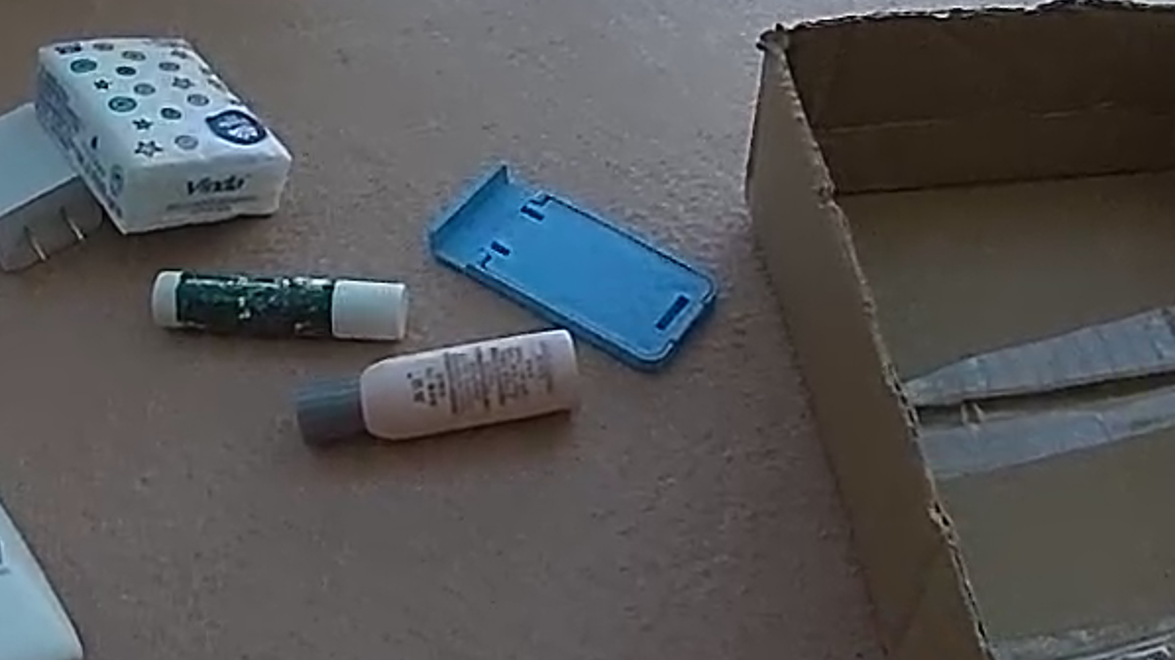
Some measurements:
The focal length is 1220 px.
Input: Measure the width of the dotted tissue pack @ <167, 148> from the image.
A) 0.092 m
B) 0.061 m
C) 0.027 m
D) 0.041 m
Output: B
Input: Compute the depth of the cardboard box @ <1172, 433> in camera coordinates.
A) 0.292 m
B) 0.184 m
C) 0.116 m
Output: A
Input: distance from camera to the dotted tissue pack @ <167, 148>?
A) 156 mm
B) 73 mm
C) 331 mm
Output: C
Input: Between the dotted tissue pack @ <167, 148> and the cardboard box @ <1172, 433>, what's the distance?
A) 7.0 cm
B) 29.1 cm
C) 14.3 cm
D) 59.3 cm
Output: B
